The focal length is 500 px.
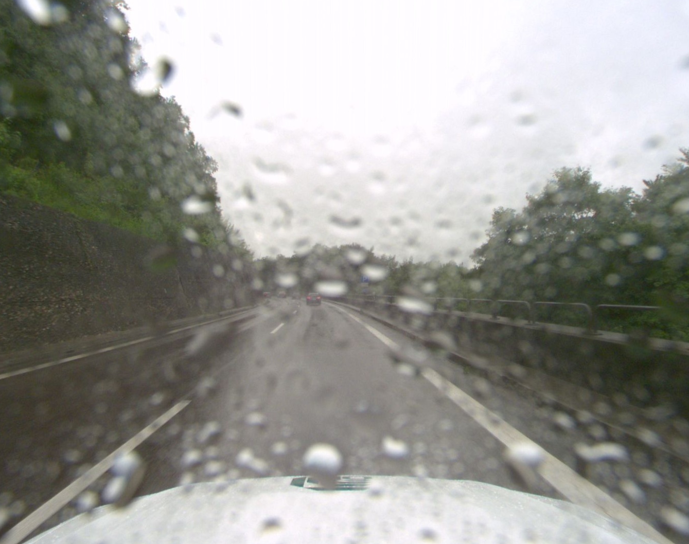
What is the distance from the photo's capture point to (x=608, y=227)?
28613 millimetres

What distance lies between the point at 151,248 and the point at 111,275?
6051mm

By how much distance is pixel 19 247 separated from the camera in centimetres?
1293

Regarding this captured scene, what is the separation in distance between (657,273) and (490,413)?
25.9m

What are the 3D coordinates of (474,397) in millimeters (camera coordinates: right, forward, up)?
(1802, 7058, -1751)

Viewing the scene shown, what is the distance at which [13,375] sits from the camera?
9171mm

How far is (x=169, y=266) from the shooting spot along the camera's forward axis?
26872mm

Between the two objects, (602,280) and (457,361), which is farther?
(602,280)

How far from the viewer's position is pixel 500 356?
9.80 meters

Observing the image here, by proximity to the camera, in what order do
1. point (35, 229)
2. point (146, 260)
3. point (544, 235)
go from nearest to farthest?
point (35, 229) < point (146, 260) < point (544, 235)

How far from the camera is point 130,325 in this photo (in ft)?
62.2

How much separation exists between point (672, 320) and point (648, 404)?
25.9m

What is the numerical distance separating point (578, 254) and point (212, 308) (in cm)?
2370

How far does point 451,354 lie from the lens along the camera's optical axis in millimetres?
10906

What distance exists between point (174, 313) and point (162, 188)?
129ft

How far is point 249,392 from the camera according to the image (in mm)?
7604

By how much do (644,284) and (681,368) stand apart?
1276 inches

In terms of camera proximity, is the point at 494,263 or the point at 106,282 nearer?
the point at 106,282

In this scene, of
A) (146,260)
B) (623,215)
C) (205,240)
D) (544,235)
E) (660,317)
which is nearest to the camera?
(146,260)

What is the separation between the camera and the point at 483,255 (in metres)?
34.6

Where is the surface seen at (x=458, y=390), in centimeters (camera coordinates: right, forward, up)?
(168, 747, -176)

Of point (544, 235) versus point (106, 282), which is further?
point (544, 235)

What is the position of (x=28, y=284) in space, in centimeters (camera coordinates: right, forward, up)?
(-846, 1292, -33)
